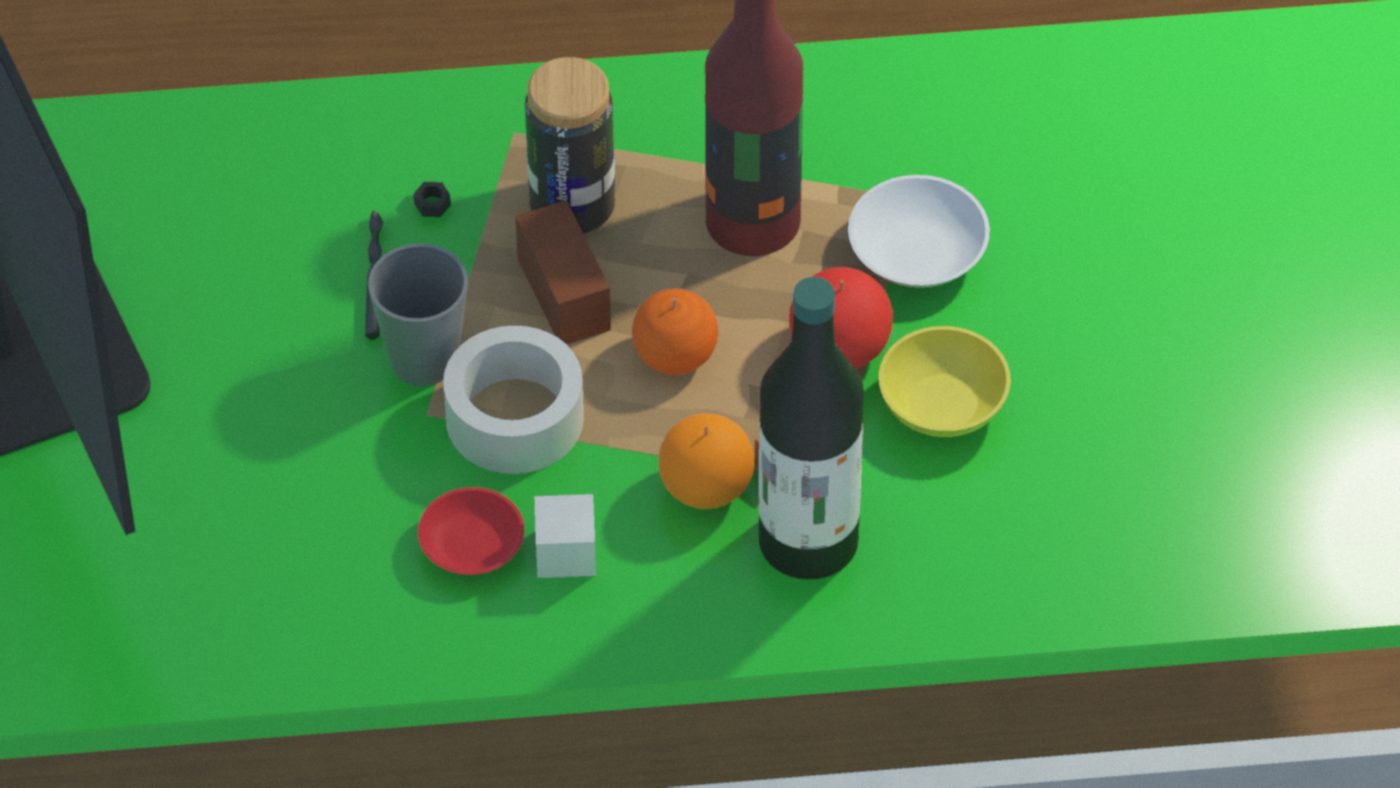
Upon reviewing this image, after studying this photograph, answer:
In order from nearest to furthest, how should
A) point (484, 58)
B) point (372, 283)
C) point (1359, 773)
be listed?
point (1359, 773)
point (372, 283)
point (484, 58)

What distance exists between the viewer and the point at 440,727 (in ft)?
15.483

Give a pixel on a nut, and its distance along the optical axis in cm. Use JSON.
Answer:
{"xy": [432, 191], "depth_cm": 413.7}

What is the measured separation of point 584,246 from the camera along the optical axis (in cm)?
404.1

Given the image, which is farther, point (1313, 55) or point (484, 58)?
point (484, 58)

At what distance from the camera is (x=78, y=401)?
3.790 metres

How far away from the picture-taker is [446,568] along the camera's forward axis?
390.1 centimetres

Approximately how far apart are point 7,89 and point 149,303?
50.5 centimetres

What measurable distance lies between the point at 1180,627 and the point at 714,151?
52.1 cm

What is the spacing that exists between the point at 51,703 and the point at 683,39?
1557mm

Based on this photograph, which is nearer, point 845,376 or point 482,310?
point 845,376

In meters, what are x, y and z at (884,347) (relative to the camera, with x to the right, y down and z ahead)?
(0.143, -0.036, 4.017)

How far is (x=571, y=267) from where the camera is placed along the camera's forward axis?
13.218 feet

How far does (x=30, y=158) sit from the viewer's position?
3.604m

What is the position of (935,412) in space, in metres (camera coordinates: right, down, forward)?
(0.182, 0.014, 4.006)

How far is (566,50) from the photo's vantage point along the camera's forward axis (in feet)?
17.088

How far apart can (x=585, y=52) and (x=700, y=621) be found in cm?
141.5

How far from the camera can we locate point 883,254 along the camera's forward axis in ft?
13.449

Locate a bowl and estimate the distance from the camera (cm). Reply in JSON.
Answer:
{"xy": [944, 381], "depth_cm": 402.4}
